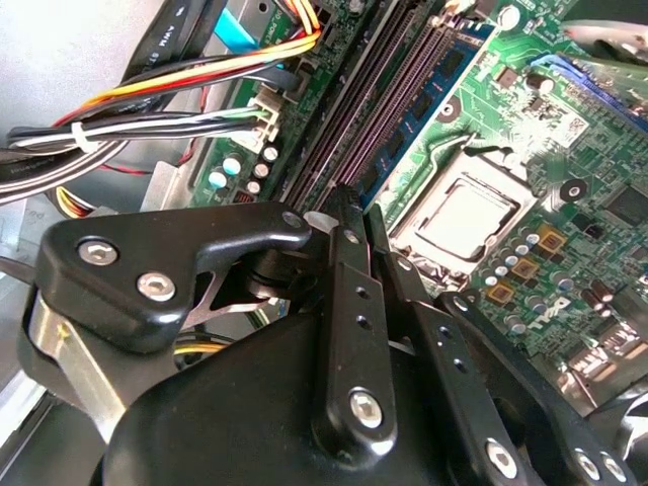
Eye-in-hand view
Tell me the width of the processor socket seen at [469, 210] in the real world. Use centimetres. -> 5.5 centimetres
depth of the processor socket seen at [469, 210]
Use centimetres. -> 18.8 centimetres
